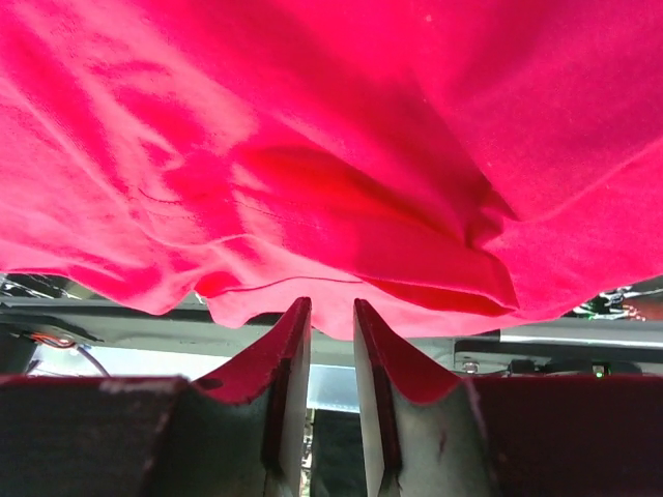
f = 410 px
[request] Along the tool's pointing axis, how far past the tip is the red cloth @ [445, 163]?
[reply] 2.5 centimetres in the pointing direction.
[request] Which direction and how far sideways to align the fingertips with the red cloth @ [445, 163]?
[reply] Best guess: 3.8 centimetres to the right.
